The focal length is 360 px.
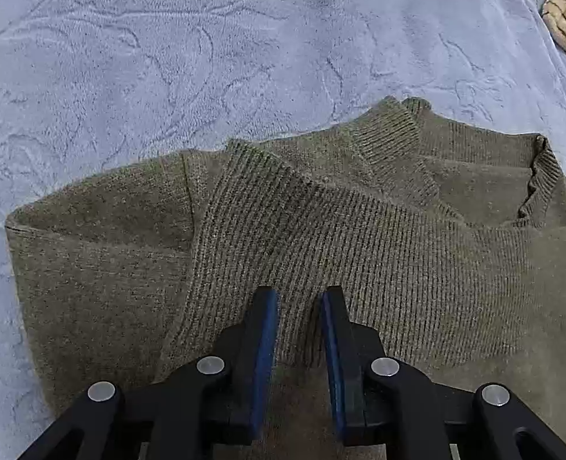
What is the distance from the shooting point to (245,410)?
69mm

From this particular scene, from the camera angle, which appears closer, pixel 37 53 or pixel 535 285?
pixel 37 53

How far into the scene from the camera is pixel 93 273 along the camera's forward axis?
0.118 m

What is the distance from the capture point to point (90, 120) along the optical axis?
12.6cm

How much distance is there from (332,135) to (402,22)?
0.105 m

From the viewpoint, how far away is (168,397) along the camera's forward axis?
0.217 ft

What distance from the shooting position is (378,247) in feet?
0.559

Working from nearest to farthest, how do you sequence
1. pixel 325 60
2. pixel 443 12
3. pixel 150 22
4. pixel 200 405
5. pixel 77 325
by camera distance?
pixel 200 405 < pixel 77 325 < pixel 150 22 < pixel 325 60 < pixel 443 12

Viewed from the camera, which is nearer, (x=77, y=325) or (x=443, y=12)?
(x=77, y=325)

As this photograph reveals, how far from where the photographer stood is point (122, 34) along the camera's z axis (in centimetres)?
13.2

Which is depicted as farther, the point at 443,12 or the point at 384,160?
the point at 443,12

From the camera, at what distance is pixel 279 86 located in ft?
0.512

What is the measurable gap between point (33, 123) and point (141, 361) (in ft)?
0.341

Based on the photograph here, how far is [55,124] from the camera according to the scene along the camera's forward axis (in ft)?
0.397

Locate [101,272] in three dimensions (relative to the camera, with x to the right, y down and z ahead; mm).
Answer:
(-67, 17, 120)

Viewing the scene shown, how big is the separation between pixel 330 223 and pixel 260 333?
0.254ft

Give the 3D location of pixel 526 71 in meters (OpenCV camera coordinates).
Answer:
(0.210, -0.134, 0.235)

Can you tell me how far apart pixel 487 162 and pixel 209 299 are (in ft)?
0.596

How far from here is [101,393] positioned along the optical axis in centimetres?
6.6

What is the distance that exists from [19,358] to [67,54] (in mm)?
129

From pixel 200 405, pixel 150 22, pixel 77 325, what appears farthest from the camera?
pixel 150 22

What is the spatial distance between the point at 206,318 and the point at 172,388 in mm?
66

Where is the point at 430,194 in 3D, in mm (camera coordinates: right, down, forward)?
(78, -18, 178)
